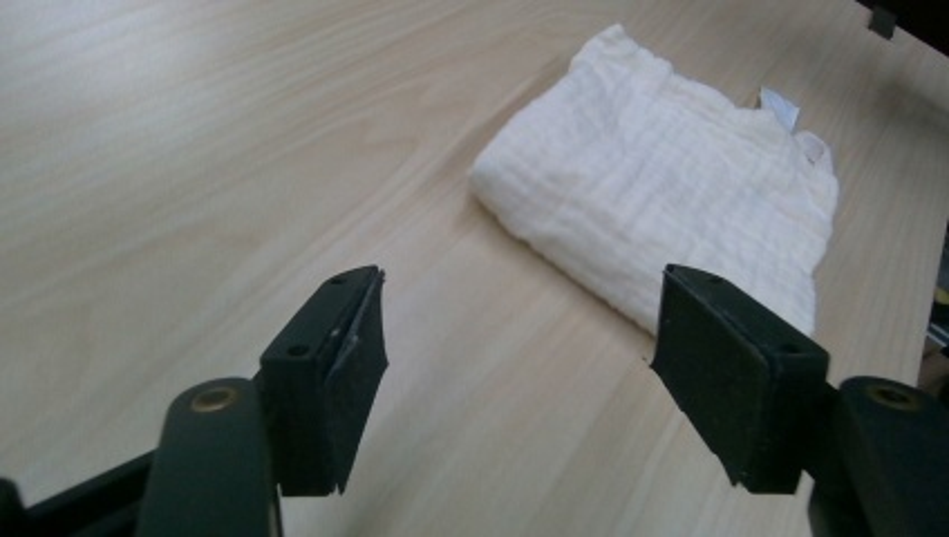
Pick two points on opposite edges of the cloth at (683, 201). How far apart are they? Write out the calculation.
True size ≈ 15.0 cm
Edges: (535, 100), (816, 291)
Apparent size = √((816 − 535)² + (291 − 100)²) = 340 px
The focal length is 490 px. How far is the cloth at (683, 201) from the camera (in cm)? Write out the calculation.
Depth = focal length × true size ÷ apparent size = 490 × 15.0 ÷ 340 = 21.6 cm
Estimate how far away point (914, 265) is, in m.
0.259
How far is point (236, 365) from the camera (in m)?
0.155
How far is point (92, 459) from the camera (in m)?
0.134
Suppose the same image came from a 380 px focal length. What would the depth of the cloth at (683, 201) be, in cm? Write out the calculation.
Depth = focal length × true size ÷ apparent size = 380 × 15.0 ÷ 340 = 16.8 cm
